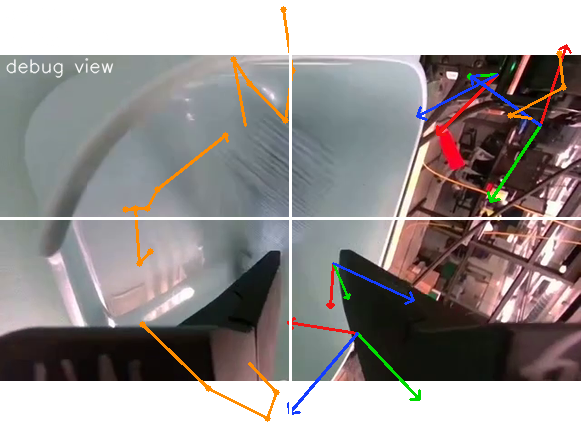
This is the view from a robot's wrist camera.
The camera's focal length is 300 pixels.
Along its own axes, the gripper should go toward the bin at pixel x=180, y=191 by 0.059 m to the left and 0.019 m up.
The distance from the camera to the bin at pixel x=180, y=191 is 0.133 m.
